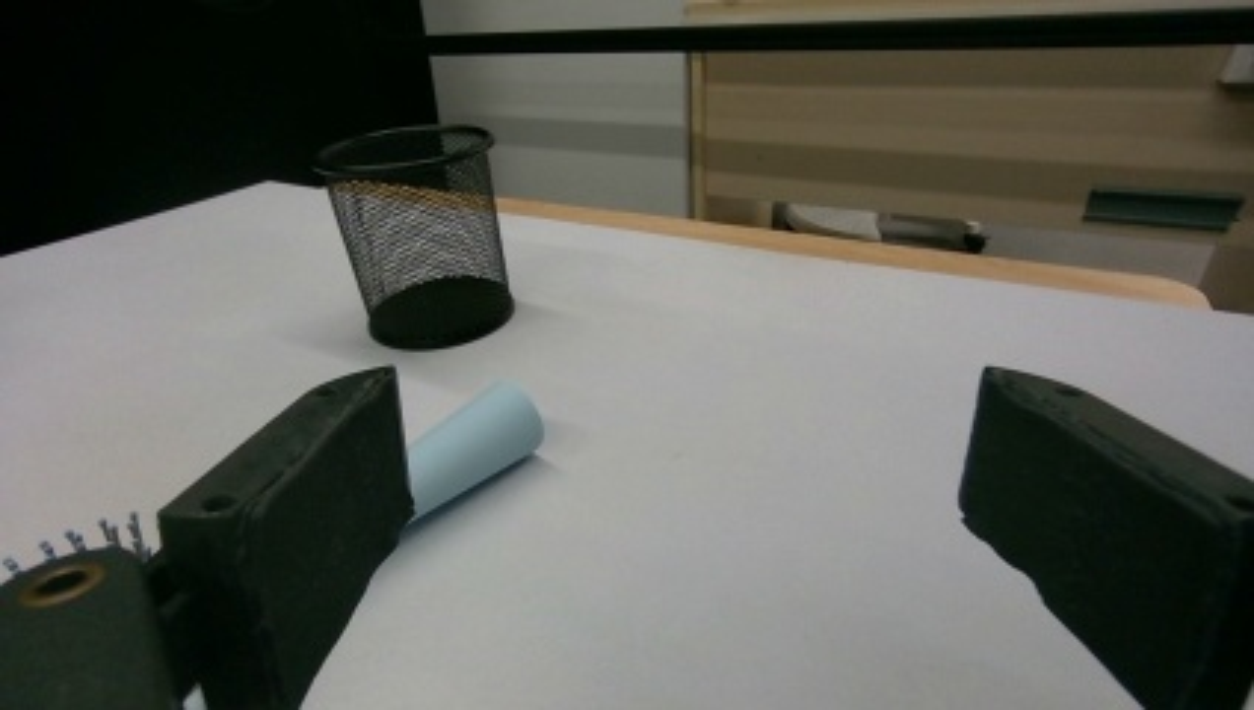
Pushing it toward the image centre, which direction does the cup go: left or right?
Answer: right
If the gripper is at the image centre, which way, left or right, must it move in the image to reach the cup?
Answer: left
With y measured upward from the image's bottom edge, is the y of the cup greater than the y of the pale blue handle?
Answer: yes
